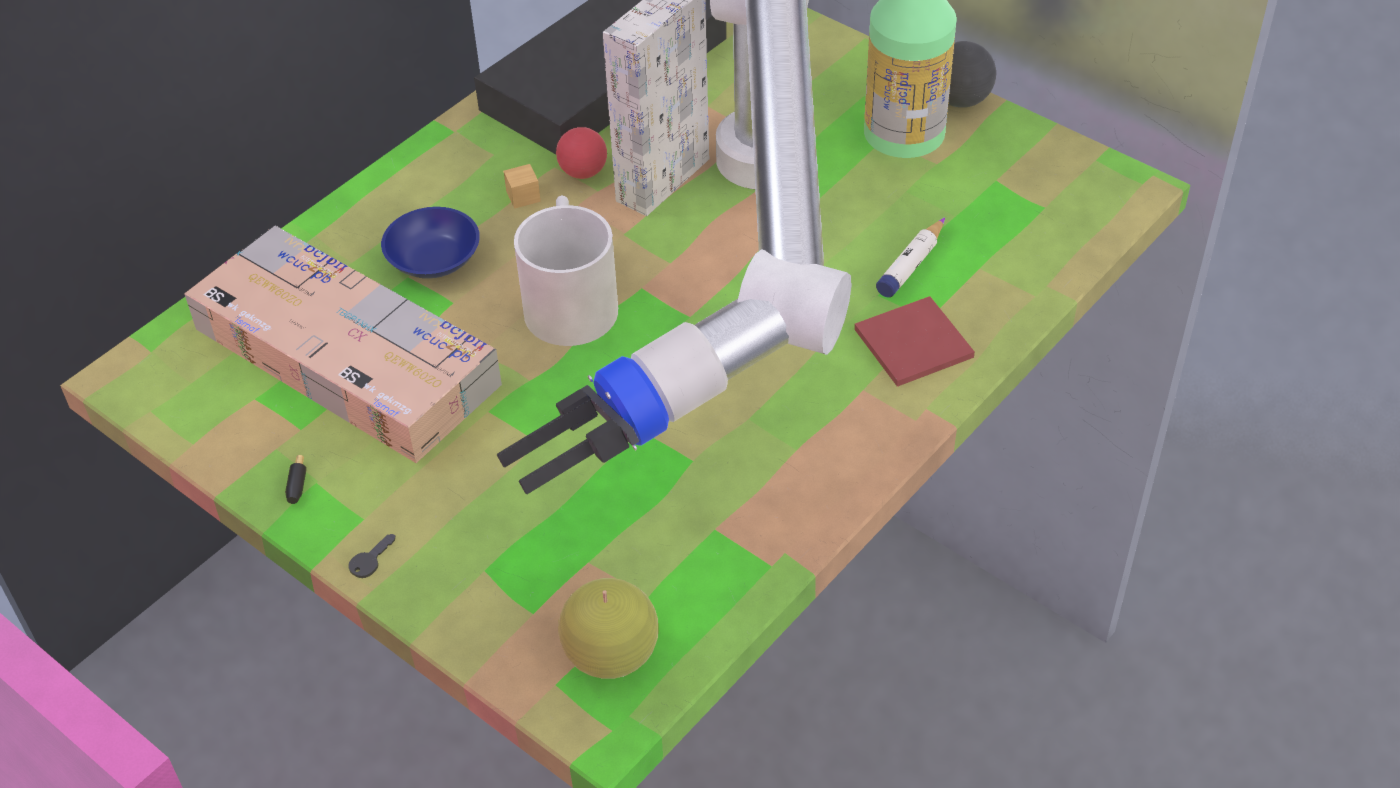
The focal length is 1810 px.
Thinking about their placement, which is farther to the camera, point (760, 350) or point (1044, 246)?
point (1044, 246)

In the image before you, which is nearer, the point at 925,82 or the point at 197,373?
the point at 197,373

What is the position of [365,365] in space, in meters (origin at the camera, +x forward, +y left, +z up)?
(1.332, 0.246, 0.021)

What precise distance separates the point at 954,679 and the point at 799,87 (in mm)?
948

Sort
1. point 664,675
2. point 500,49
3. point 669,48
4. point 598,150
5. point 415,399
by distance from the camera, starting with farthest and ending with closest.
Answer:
1. point 500,49
2. point 598,150
3. point 669,48
4. point 415,399
5. point 664,675

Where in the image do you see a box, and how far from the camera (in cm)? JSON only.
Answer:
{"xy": [345, 342], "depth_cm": 134.8}

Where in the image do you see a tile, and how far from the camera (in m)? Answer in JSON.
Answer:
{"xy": [914, 341], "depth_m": 1.383}

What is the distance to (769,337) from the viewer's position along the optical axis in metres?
1.211

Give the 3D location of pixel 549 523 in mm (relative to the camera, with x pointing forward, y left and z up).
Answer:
(1281, 107, -92)

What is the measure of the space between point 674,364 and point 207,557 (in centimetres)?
114.9

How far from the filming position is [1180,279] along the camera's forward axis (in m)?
1.641

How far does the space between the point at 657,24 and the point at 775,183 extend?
21.0cm

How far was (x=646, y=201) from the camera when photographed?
148.2 centimetres

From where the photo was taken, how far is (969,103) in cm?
155.5

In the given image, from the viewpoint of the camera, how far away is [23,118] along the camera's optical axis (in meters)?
1.647

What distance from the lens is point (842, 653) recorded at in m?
2.055

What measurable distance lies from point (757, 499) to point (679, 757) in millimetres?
753

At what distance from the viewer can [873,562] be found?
7.020ft

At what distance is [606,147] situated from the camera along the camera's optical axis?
4.975ft
